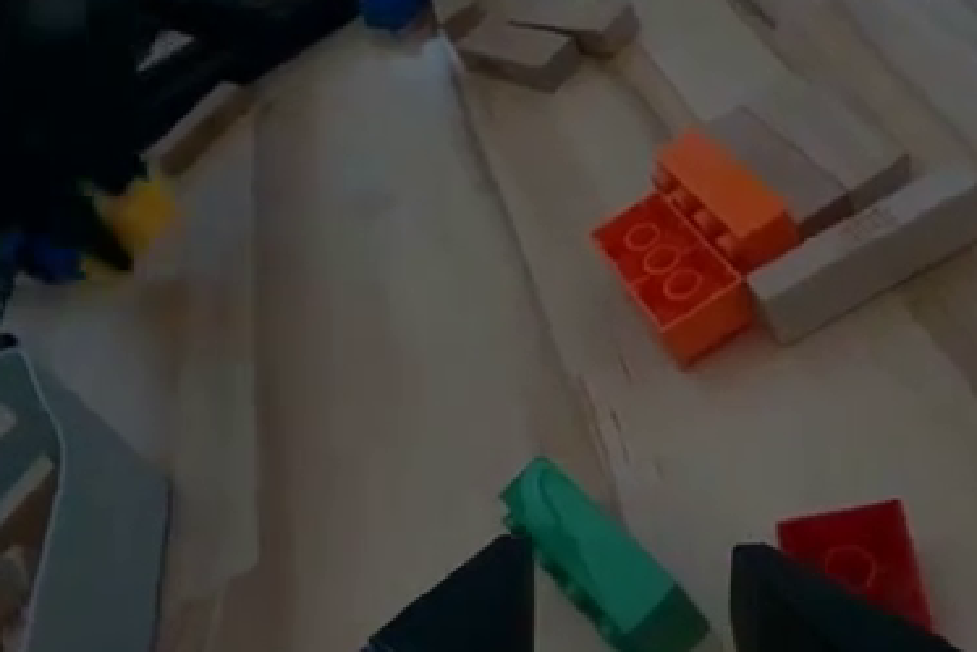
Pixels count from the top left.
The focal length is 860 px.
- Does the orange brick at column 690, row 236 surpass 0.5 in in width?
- yes
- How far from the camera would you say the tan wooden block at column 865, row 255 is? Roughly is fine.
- about 27 cm
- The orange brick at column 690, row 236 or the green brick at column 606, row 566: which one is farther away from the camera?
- the orange brick
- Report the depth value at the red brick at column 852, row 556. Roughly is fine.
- about 21 cm
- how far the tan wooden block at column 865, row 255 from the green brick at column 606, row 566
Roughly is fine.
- about 13 cm
